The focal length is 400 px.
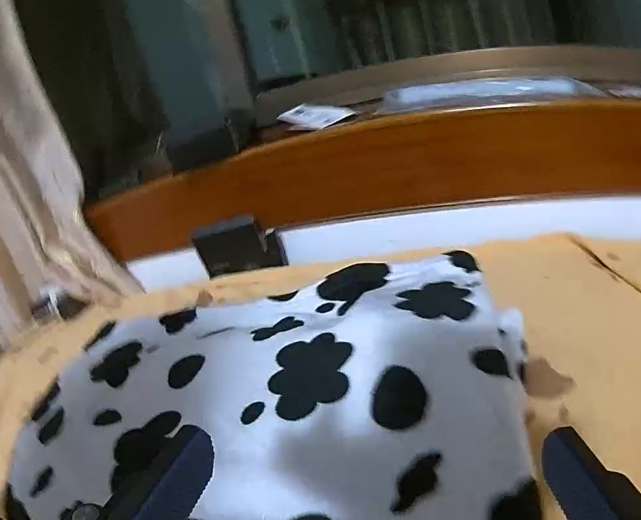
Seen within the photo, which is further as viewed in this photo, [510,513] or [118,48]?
[118,48]

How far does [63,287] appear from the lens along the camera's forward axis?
2.010 ft

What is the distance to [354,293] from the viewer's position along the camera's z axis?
36.4cm

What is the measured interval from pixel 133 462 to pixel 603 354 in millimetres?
359

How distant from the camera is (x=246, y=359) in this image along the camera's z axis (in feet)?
1.03

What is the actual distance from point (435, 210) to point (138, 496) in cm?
43.0

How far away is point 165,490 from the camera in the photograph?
77 mm

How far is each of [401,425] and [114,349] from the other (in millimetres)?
335

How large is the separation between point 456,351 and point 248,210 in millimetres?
358

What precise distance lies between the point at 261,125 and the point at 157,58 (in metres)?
0.41

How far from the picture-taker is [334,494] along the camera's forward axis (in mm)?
191

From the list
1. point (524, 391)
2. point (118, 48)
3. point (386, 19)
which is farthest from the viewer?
point (386, 19)

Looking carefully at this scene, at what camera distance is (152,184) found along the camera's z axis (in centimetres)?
55.1

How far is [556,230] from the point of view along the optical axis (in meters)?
0.41

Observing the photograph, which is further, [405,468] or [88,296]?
[88,296]

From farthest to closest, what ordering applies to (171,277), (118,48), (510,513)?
(118,48) > (171,277) > (510,513)

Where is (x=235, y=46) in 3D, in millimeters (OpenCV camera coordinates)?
(-131, -312, 518)

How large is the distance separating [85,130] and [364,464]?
0.81m

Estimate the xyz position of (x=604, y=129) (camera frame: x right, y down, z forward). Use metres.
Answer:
(0.290, -0.150, 0.331)

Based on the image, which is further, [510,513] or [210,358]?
[210,358]

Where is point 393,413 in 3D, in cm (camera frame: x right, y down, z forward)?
(4.1, 8.9, 21.8)

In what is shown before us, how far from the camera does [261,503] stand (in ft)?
0.65

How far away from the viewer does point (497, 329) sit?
0.26m
